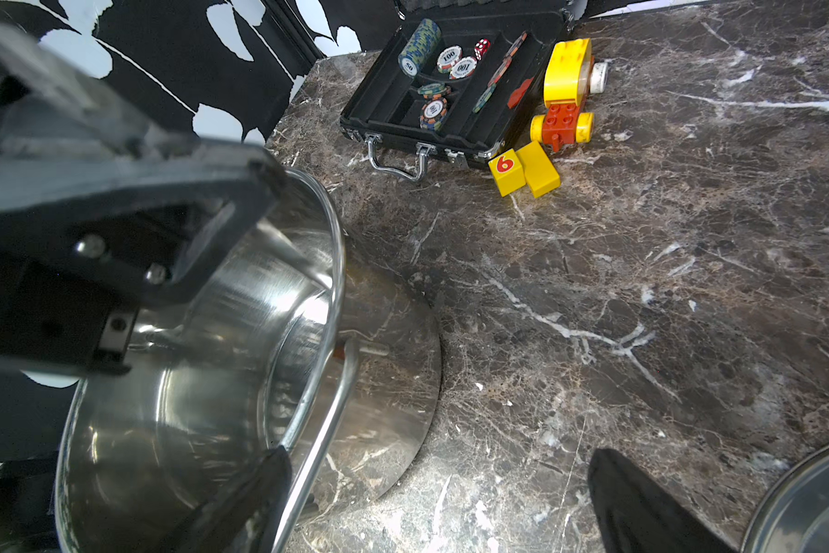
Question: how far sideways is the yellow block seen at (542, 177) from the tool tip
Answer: It comes to 11.0 centimetres right.

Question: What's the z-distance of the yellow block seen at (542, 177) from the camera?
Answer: It's roughly 32.4 centimetres from the lens.

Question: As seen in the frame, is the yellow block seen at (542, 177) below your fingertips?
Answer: No.

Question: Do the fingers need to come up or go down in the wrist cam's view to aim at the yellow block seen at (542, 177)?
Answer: Needs to go up.

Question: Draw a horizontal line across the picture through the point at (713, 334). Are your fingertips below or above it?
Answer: In the picture, the fingertips are below the point at (713, 334).

